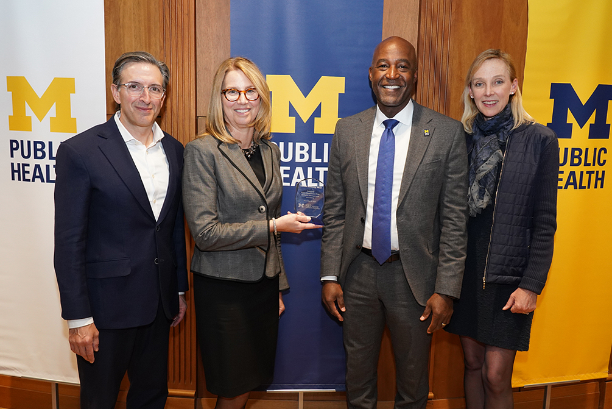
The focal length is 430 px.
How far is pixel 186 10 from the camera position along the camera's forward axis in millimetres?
2365

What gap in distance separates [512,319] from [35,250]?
8.55 ft

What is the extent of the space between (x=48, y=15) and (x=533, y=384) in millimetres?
3628

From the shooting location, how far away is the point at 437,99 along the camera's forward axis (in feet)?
8.23

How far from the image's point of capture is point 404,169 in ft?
6.23

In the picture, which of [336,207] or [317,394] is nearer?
[336,207]

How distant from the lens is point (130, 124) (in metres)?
1.76

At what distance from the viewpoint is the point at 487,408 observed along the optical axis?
6.81ft

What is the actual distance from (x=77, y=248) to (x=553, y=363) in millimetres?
2815

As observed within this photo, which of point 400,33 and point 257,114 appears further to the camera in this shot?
point 400,33

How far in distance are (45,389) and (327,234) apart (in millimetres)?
2158

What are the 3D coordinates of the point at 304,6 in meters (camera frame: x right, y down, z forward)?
(-0.01, -1.11, 2.41)

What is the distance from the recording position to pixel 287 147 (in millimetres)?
2535

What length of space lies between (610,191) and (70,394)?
3628mm

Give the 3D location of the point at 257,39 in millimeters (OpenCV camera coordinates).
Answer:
(-272, -930, 2422)

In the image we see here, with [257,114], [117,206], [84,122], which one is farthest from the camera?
[84,122]

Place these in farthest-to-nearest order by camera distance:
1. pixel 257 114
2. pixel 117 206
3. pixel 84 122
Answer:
1. pixel 84 122
2. pixel 257 114
3. pixel 117 206

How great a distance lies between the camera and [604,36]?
8.25ft

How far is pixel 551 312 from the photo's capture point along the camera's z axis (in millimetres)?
2674

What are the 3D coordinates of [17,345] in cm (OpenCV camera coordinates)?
(-176, 86, 262)

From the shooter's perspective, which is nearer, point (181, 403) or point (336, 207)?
point (336, 207)

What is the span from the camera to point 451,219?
1.91 meters

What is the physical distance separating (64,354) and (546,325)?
298 cm
